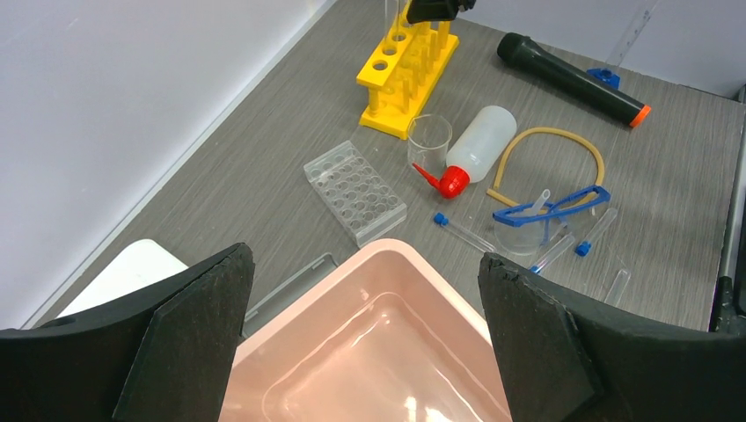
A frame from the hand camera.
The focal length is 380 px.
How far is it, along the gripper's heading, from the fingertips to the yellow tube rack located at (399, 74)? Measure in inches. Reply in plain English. In the pointing direction, the distance still to close between the jaws and the yellow tube rack located at (399, 74) is 16.3 in.
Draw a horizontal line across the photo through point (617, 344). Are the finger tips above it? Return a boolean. True.
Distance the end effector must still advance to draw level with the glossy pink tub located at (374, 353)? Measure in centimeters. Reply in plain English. The along-axis distance from the fingertips to the glossy pink tub located at (374, 353) works out to 7.1 cm.
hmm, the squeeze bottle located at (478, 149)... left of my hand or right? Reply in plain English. Horizontally, the squeeze bottle located at (478, 149) is offset from the gripper to the right.
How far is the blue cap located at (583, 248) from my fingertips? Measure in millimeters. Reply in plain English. The Euclidean distance from the gripper fingertips to the blue cap located at (583, 248) is 413 mm.
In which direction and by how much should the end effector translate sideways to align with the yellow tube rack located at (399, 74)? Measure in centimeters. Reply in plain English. Laterally, the yellow tube rack located at (399, 74) lies away from the gripper tips by 4.3 cm right.
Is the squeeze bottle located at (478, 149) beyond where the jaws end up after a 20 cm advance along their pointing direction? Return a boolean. true
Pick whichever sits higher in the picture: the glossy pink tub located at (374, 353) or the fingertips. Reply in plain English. The fingertips are higher in the picture.
